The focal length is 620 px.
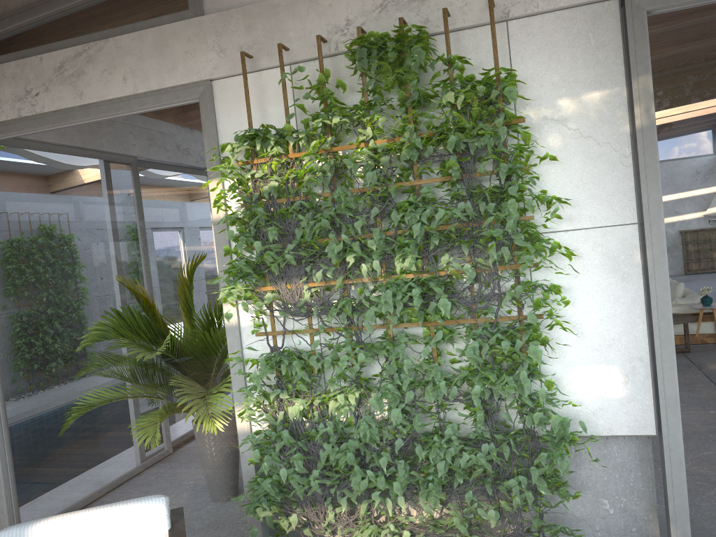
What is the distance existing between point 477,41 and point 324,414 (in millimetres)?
1958

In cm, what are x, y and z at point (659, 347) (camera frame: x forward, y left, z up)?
(269, -130, -34)

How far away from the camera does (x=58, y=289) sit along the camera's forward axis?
3.65m

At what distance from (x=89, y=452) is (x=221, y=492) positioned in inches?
34.8

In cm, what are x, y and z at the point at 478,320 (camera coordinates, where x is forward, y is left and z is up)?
(278, -54, -23)

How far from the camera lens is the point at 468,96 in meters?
2.74

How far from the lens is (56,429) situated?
12.2 ft

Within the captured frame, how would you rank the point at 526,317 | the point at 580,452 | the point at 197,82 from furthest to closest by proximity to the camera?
the point at 197,82
the point at 580,452
the point at 526,317

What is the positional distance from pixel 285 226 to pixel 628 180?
1.57 meters

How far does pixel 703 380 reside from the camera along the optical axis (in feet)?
8.80

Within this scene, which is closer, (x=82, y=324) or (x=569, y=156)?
(x=569, y=156)

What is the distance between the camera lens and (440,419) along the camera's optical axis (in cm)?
293

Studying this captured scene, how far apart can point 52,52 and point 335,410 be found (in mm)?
2531

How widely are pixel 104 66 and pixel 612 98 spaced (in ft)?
8.56

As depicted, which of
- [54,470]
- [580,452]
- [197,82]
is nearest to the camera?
[580,452]

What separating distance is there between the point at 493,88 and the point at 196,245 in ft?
5.69

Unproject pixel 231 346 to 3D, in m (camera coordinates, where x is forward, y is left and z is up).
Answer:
(3.30, 0.68, -0.41)

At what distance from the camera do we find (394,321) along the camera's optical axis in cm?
275

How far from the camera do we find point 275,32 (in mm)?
3081

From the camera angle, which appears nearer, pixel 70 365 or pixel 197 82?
pixel 197 82

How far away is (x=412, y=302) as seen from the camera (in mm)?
2860

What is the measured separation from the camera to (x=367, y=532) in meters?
2.92

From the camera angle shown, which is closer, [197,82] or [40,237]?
[197,82]
